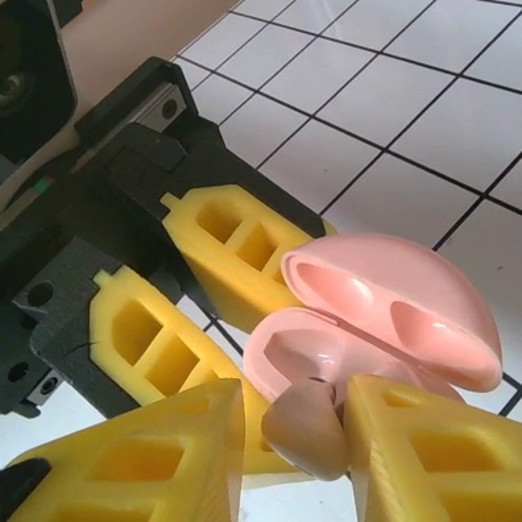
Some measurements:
Input: Would pulling the open case located at (390, 311) to the left bring it closer to the centre of the photo?
Output: yes
Input: Does the part of the open case located at (390, 311) fall inside the left half of the frame?
Output: no
